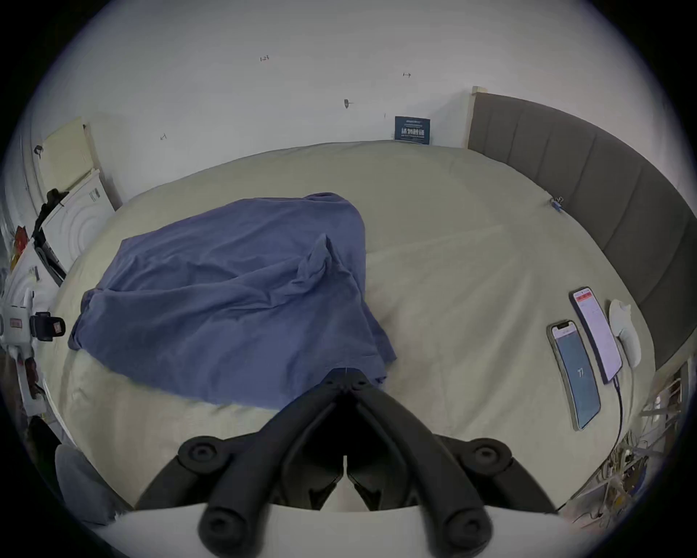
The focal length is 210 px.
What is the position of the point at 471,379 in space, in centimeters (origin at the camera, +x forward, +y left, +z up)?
(15.4, -11.3, -9.2)

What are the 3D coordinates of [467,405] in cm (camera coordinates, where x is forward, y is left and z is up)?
(13.9, -10.4, -11.1)

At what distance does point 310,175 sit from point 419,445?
531mm

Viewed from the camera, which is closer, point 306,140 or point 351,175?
point 351,175

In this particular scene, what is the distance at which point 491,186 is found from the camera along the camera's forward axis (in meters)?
0.394

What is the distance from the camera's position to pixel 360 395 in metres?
0.079

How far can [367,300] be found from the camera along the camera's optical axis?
0.216 meters

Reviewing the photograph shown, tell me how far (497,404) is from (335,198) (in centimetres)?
34.5

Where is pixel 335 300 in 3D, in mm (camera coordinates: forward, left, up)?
(191, 13, -20)

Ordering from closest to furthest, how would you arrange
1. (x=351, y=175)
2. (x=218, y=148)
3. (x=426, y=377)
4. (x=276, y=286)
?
(x=426, y=377) → (x=276, y=286) → (x=351, y=175) → (x=218, y=148)

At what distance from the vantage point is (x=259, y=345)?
16.8 cm

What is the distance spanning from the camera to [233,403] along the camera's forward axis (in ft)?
0.463

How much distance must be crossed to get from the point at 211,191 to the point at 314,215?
0.427 m

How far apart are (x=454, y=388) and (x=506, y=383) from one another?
0.200ft

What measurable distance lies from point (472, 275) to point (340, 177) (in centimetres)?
35.5

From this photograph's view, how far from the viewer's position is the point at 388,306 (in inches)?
8.25

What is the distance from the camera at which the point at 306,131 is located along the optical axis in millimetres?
771

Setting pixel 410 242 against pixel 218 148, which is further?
pixel 218 148

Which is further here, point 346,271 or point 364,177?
point 364,177

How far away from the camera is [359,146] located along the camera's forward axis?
2.238ft

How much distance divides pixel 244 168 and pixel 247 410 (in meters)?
0.725

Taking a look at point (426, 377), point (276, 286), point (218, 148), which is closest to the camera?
point (426, 377)

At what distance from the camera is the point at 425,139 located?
81.2cm
